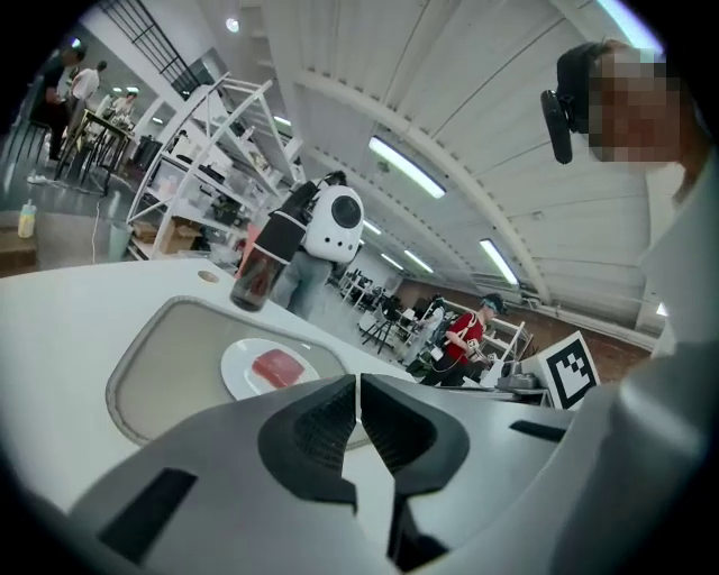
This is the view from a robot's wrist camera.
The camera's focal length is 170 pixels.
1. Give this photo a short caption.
A gripper reaches toward a tray with a plate on a white table in a busy workshop.
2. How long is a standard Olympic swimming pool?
50 metres
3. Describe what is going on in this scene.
A gripper is held over a white table with a tray, and on the tray is a white plate holding a flat reddish item. Another white and black device with a dark, see-through part is near the far side of the table. Behind it is a large, bright workshop with shelves, strip lights and several people.
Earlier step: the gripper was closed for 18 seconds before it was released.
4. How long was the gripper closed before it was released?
18 seconds
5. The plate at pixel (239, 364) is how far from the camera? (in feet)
Maybe 0.7 feet.
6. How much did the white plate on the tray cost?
I can't tell from the photo.
